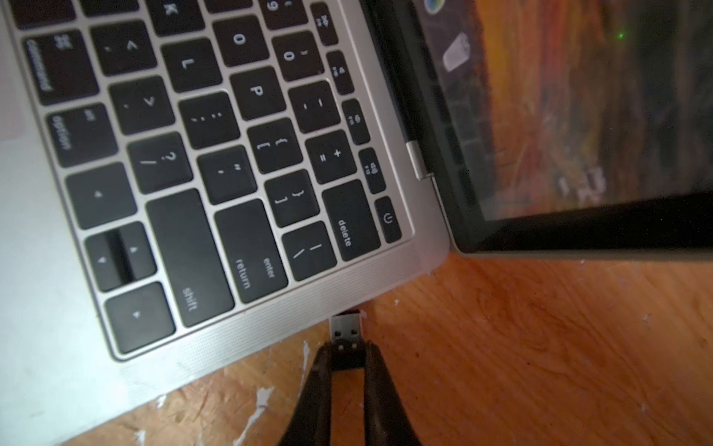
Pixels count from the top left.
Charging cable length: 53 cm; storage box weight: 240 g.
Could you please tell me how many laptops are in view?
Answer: There is one laptop in view.
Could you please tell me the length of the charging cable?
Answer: 53 cm
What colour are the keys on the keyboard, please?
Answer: The keys on the keyboard are black.
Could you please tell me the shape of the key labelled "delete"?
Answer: Rectangular with rounded corners
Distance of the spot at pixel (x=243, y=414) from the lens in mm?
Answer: 90 millimetres
